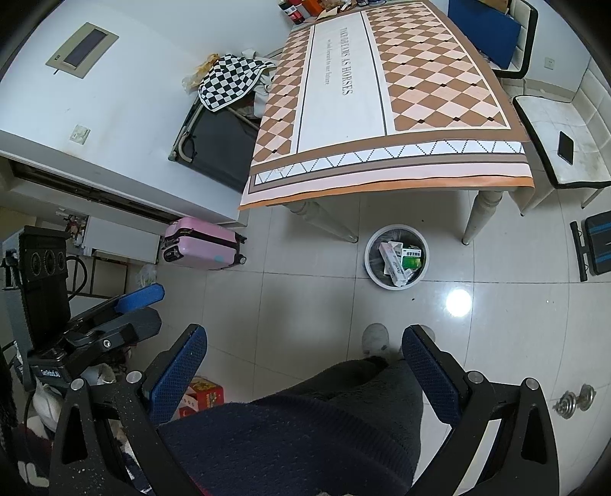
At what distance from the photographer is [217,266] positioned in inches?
58.74

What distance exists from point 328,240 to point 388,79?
2.727 ft

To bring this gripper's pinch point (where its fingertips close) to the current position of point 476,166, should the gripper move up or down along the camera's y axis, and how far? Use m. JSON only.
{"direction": "up", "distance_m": 0.216}

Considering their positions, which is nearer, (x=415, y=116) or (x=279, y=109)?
(x=415, y=116)

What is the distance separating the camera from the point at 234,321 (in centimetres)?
146.1

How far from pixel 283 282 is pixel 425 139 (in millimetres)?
1042

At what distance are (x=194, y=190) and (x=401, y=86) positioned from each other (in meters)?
1.18

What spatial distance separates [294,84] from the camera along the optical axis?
2.026 ft

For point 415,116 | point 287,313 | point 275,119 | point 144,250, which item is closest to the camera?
point 415,116

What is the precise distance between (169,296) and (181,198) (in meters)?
1.22

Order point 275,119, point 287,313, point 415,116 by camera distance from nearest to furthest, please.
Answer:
point 415,116, point 275,119, point 287,313

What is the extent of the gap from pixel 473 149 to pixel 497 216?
0.64 m

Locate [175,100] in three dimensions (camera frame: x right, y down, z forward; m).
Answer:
(-0.752, -0.933, 0.976)

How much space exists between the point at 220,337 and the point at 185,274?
2.290ft

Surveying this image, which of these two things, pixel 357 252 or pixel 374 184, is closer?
pixel 374 184

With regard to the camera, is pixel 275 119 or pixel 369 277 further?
pixel 369 277

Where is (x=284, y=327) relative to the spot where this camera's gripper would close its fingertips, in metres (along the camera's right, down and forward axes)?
(-0.110, 0.339, 1.122)

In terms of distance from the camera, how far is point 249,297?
55.69 inches

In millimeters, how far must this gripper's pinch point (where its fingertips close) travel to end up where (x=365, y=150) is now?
450

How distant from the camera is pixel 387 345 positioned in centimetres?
92.9

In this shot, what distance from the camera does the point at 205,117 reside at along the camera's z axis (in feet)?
3.39

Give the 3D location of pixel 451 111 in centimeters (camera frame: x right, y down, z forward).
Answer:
(32.6, -32.9, 36.5)

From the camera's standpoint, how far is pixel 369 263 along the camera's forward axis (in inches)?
35.23

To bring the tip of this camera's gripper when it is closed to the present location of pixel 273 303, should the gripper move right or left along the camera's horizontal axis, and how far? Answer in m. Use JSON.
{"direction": "left", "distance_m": 0.177}

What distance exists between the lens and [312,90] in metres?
0.57

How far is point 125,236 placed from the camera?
1.85 metres

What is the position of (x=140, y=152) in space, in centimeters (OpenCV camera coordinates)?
(-84.1, -55.2, 88.6)
